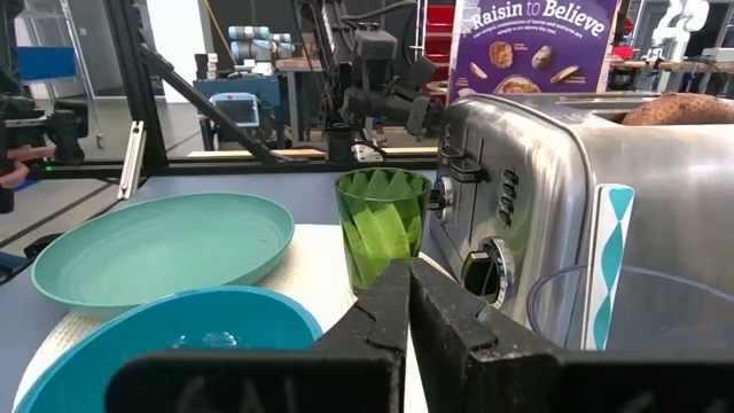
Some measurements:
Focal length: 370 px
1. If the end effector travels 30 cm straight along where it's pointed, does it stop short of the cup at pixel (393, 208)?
No.
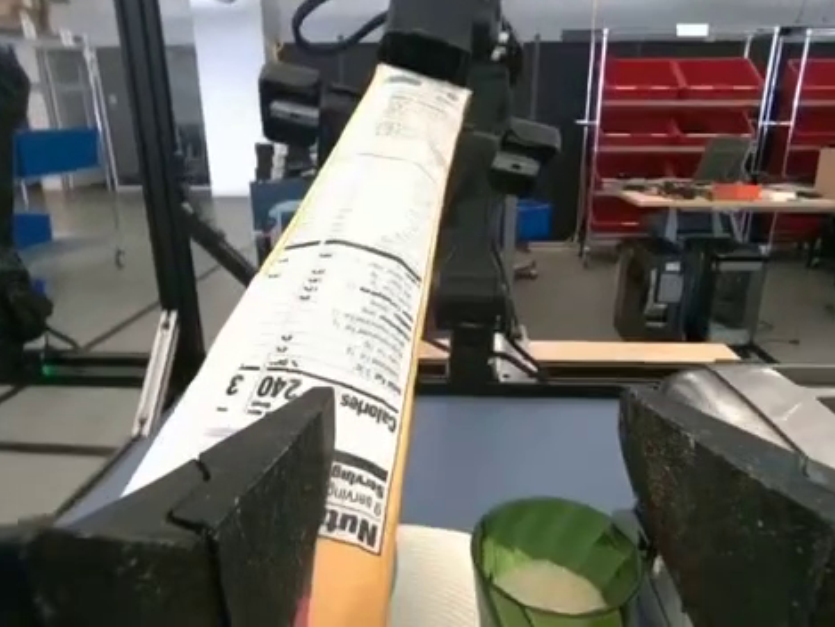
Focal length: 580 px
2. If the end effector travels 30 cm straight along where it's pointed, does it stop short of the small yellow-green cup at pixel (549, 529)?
No.
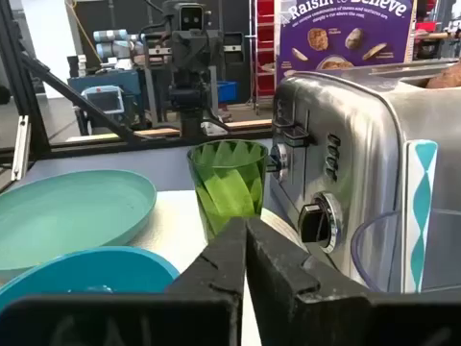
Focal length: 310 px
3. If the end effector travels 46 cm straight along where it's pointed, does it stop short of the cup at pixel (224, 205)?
No.
